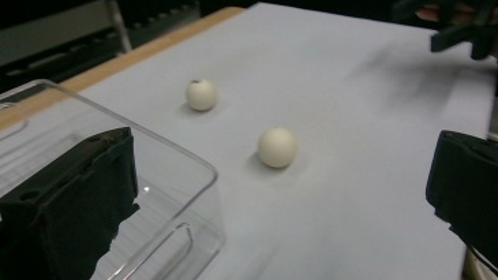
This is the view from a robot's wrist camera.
Seen from the camera, the white ping-pong ball at <276, 142> lies at a depth of 28.5 cm.
The breadth of the white ping-pong ball at <276, 142> is about 3.8 cm.
